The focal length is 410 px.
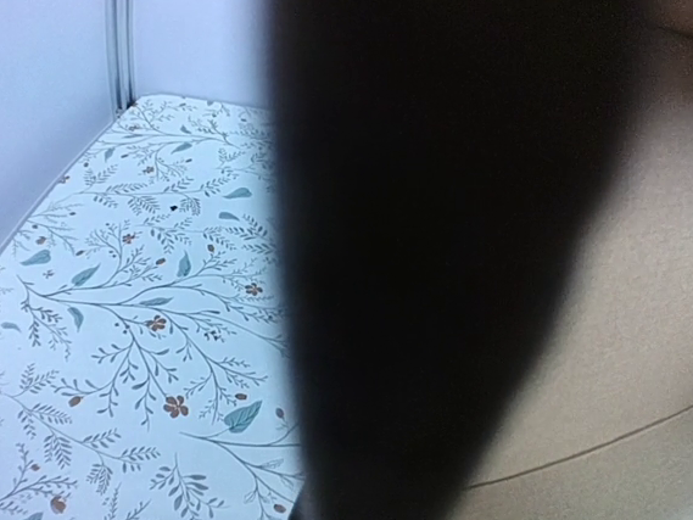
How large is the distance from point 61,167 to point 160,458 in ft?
1.37

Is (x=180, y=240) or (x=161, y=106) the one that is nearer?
(x=180, y=240)

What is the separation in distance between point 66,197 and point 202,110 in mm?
250

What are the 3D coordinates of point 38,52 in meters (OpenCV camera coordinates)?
(-0.355, -0.236, 0.345)

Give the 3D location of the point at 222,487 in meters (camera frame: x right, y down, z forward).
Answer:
(-0.083, 0.153, 0.241)

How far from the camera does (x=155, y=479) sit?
0.763 ft

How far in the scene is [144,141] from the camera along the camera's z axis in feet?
1.57

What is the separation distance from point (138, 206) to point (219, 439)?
0.26 metres

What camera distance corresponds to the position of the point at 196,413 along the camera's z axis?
27.3 centimetres

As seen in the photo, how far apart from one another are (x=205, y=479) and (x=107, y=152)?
1.330 feet

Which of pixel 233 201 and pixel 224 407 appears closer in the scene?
pixel 224 407

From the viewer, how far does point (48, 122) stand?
0.41 meters

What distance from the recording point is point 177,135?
503mm

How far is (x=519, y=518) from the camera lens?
15.9 centimetres

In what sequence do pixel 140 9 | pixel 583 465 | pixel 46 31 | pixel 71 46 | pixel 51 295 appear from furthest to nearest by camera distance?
pixel 140 9
pixel 71 46
pixel 46 31
pixel 51 295
pixel 583 465

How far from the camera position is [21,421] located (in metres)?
0.23

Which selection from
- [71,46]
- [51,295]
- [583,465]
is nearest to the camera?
[583,465]

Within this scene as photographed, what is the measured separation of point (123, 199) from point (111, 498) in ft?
1.00

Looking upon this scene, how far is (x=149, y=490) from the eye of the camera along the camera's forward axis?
227 mm

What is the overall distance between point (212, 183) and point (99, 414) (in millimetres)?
283

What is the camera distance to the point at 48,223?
0.36 m

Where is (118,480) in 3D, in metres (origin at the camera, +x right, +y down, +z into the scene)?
(-0.153, 0.149, 0.224)

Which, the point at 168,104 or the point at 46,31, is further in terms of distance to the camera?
the point at 168,104
